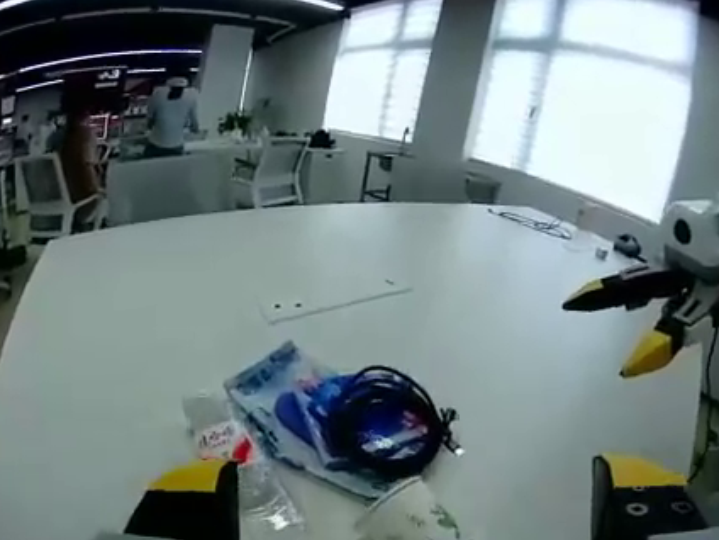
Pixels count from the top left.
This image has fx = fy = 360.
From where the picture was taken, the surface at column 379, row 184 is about 3518 millimeters away.
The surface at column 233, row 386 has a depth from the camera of 352 millimeters.
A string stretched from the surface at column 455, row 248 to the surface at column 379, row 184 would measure 2676 millimeters.
